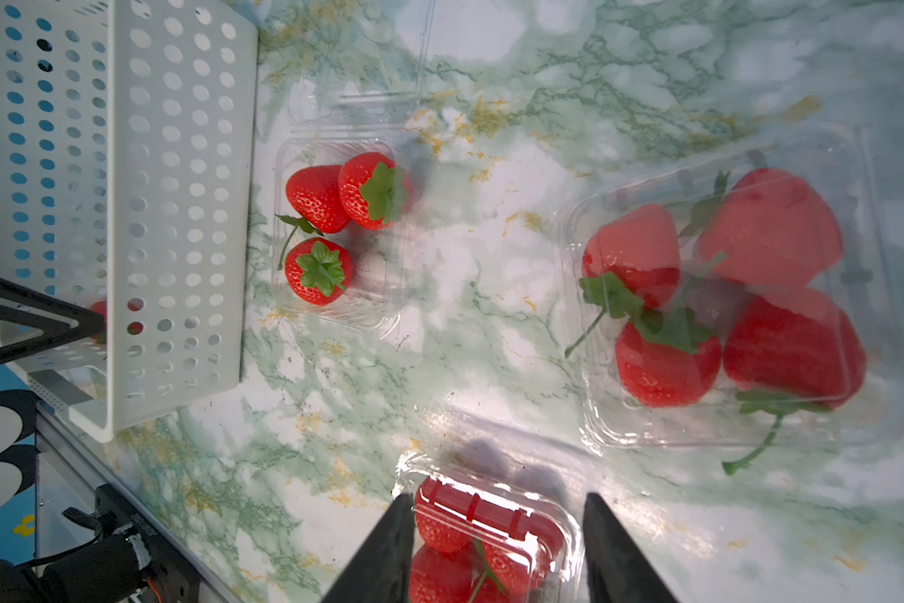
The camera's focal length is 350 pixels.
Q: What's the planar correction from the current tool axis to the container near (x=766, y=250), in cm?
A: 9.6 centimeters right, then 5.0 centimeters up
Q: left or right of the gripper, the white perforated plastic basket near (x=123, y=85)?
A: Left
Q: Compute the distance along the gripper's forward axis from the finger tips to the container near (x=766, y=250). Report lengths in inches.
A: Around 2.3 inches
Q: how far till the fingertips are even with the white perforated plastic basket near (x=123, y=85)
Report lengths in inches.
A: Around 6.3 inches
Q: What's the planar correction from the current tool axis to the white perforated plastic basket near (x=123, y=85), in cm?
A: 20.1 centimeters left, then 10.5 centimeters up
